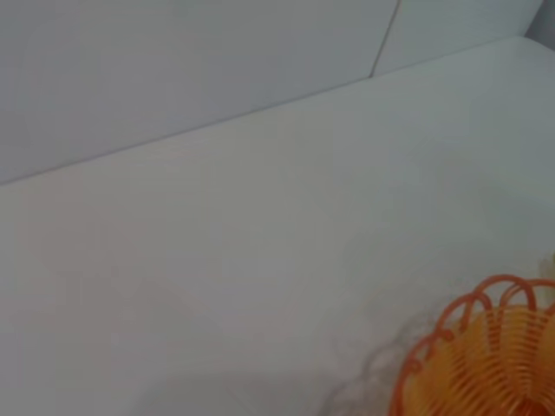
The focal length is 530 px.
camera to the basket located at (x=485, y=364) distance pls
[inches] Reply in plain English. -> The range from the camera to the basket located at (x=485, y=364) is 10.4in.
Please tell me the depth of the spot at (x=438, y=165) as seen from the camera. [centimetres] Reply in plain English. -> The estimated depth of the spot at (x=438, y=165) from the camera is 43.8cm.
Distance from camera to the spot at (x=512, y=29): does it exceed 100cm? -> No.
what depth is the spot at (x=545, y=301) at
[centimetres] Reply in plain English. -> The distance from the camera to the spot at (x=545, y=301) is 34.0cm.
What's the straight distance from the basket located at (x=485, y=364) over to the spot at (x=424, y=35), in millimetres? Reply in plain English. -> The real-world distance between the basket located at (x=485, y=364) and the spot at (x=424, y=35) is approximately 393mm.
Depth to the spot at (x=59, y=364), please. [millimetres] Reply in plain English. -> The estimated depth of the spot at (x=59, y=364) from the camera is 240mm.
